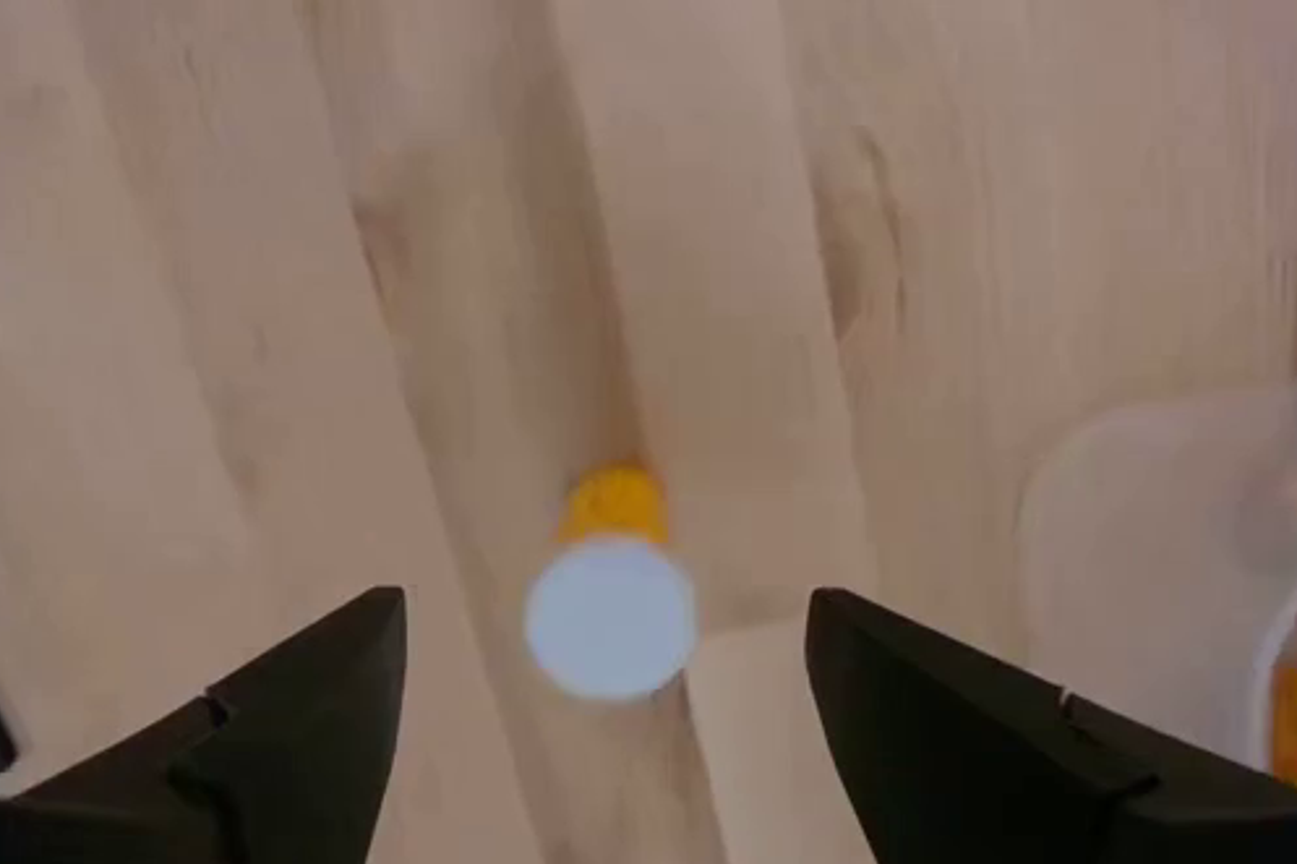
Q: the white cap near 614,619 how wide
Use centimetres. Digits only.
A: 2.6
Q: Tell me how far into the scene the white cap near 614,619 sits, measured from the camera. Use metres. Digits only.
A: 0.129
